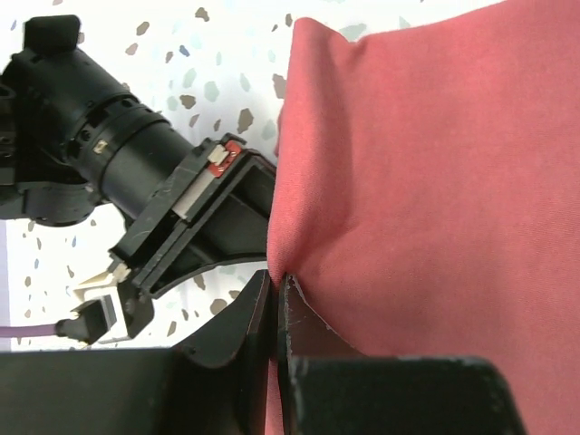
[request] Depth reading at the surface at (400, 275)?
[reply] About 16.8 centimetres from the camera.
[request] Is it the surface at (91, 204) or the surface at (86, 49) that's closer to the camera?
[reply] The nearer one is the surface at (91, 204).
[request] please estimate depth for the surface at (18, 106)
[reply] Its depth is about 18.9 centimetres.
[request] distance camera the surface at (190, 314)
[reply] Depth: 29.6 centimetres.
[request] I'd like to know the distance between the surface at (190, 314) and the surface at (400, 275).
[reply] Close to 19.5 centimetres.
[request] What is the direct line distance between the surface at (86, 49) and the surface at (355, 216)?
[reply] Looks like 38.8 centimetres.
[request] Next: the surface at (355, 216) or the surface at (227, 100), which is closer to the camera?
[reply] The surface at (355, 216) is closer.
